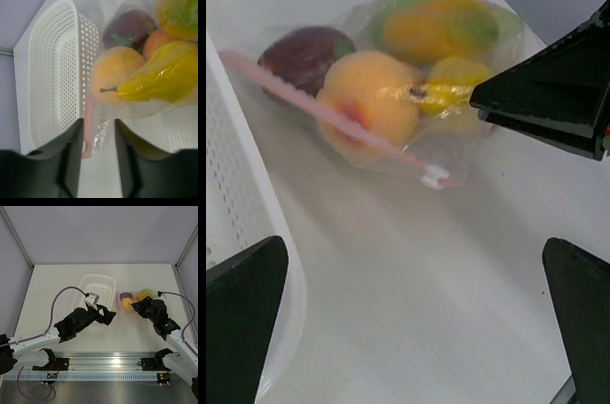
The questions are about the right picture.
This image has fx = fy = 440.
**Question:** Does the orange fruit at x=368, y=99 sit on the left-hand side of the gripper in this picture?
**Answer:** yes

